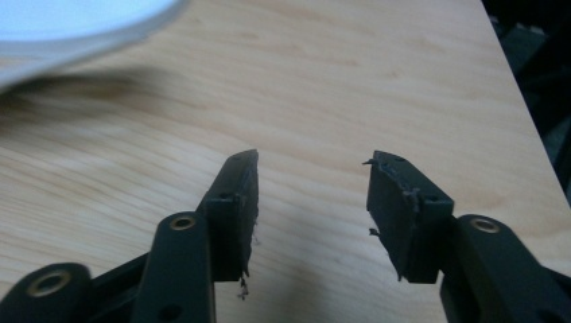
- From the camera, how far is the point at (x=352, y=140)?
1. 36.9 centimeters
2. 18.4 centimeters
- 2
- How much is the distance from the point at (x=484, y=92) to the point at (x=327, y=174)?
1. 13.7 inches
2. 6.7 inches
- 2
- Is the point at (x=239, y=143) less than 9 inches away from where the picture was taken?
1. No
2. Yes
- 2
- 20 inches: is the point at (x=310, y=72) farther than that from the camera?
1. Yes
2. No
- 2
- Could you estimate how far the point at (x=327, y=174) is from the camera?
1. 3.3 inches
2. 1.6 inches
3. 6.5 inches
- 3
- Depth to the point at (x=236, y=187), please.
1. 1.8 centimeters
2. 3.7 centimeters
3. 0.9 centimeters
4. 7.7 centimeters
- 4
